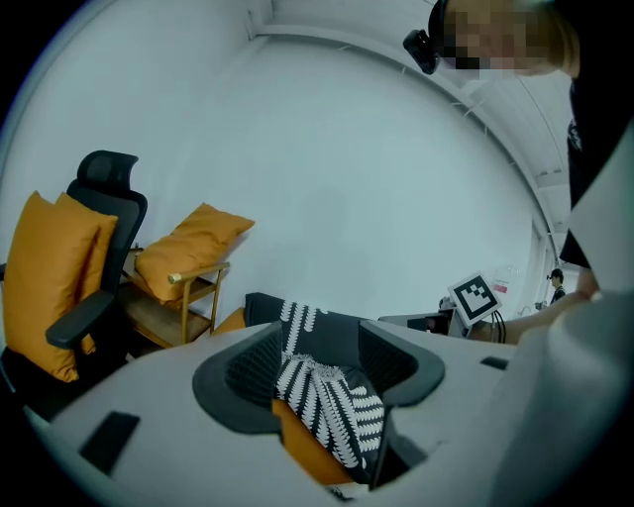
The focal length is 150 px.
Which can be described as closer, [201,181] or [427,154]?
[201,181]

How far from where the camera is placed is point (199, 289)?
1.786 ft

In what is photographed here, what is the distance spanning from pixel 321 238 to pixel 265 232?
29.2 centimetres

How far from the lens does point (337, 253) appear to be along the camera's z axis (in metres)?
0.786

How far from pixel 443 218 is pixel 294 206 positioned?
981mm

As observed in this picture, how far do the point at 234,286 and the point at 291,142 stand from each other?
2.872 feet

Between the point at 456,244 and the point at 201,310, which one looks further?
the point at 456,244

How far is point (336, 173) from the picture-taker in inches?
30.15

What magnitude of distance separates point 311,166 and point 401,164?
569 millimetres

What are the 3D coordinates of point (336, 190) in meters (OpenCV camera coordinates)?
(0.093, -0.328, 0.771)

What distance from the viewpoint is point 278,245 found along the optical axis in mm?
761

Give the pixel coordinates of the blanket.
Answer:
[333, 406]

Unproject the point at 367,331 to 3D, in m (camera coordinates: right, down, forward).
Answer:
(0.028, 0.046, 0.078)

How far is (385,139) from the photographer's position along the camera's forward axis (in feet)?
2.552

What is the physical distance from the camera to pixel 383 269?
81.2cm

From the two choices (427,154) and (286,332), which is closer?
(286,332)

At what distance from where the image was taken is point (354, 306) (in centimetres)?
80.4

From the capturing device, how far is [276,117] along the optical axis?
27.77 inches
